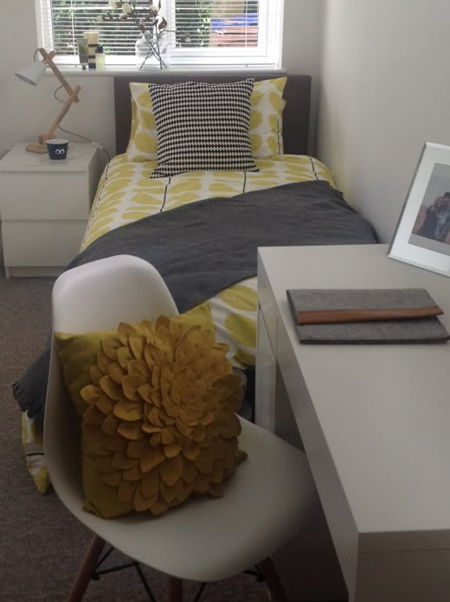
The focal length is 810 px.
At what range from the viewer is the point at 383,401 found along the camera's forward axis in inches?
51.2

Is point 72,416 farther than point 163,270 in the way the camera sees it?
No

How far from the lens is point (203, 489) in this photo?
1506mm

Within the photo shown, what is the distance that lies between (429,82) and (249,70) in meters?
1.72

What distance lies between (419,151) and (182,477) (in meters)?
1.42

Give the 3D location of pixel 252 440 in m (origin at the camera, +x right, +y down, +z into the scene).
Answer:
(0.06, 0.29, 1.70)

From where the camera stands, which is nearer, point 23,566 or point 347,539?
point 347,539

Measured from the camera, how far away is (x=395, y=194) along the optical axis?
272 cm

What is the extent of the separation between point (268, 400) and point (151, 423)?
526 millimetres

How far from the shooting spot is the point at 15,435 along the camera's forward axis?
8.32 feet

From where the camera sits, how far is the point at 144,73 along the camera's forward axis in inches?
151

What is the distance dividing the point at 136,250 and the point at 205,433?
120 cm

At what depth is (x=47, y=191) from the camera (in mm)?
3581

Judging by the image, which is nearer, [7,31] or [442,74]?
[442,74]

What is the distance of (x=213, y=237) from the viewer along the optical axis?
8.92 ft

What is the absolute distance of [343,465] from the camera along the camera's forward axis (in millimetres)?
1139

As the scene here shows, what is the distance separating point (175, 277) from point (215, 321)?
0.22 metres

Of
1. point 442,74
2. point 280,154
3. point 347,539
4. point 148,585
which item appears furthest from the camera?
point 280,154

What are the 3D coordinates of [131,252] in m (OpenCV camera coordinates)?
(-0.30, -0.15, 2.60)

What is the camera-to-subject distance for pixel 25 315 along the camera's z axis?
3.36 metres

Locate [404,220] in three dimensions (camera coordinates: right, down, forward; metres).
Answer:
(0.44, -0.20, 1.98)

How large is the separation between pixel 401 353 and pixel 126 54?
9.87 feet

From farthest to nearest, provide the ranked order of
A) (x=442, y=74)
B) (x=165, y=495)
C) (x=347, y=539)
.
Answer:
(x=442, y=74) → (x=165, y=495) → (x=347, y=539)
